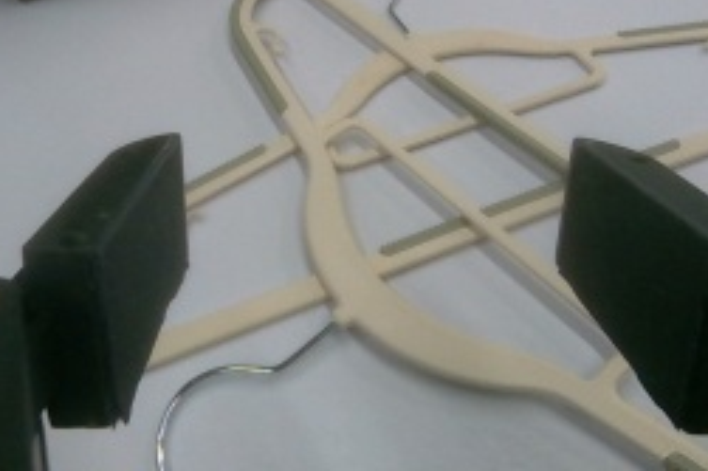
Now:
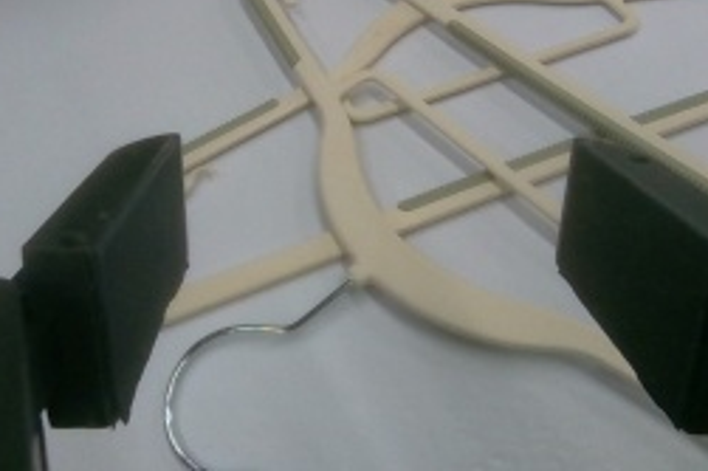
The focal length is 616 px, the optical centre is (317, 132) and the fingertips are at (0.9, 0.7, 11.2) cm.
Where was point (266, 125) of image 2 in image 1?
[254, 170]
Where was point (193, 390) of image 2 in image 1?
[184, 429]
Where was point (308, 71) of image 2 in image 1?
[295, 118]
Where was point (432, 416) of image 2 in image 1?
[412, 454]
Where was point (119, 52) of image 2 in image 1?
[113, 96]
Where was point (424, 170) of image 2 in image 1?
[404, 216]
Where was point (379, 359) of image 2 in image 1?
[362, 399]
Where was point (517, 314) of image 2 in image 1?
[492, 355]
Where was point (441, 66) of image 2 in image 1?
[421, 114]
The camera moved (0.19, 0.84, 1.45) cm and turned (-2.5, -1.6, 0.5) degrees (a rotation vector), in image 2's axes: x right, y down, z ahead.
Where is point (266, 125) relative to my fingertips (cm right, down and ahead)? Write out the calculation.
Match in image 1: (254, 170)
Lens distortion: small
Without the rotation = (254, 170) rotated by (2.5, 1.6, -0.5) degrees = (272, 143)
Shift in y = 143 - 125 = 18 px
Pixels from centre = 143 - 132 = 11 px
Depth = (focal length * move down - pixels from centre * move ahead) / shift = (616 * 0.84 - 11 * 1.45) / 18 = (517.44 - 15.95) / 18 = 501.49 / 18 = 27.9 cm
Right of the camera = (x - centre x) * depth / focal length = (266 - 317) * 27.9 / 616 = -2.3 cm
Down from the camera = (y - centre y) * depth / focal length = (125 - 132) * 27.9 / 616 = -0.3 cm
From the fingertips = (right, down, depth) - fingertips = (-2.3, -0.3, 27.9) - (0.9, 0.7, 11.2) = (-3.2, -1.0, 16.7) cm
Between the fingers? no
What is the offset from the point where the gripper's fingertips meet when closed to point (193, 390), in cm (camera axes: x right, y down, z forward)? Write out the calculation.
Match in image 1: (184, 429)
Lens distortion: small
Without the rotation = (184, 429) rotated by (2.5, 1.6, -0.5) degrees = (207, 396)
Shift in x = 207 - 193 = 14 px
Pixels from centre = 207 - 317 = -110 px
Depth = (focal length * move right - pixels from centre * move ahead) / shift = (616 * 0.19 - (-110) * 1.45) / 14 = (117.04 - (-159.5)) / 14 = 276.54 / 14 = 19.8 cm
Right of the camera = (x - centre x) * depth / focal length = (193 - 317) * 19.8 / 616 = -4.0 cm
Down from the camera = (y - centre y) * depth / focal length = (390 - 132) * 19.8 / 616 = 8.3 cm
From the fingertips = (right, down, depth) - fingertips = (-4.0, 8.3, 19.8) - (0.9, 0.7, 11.2) = (-4.9, 7.6, 8.6) cm
Between the fingers? no
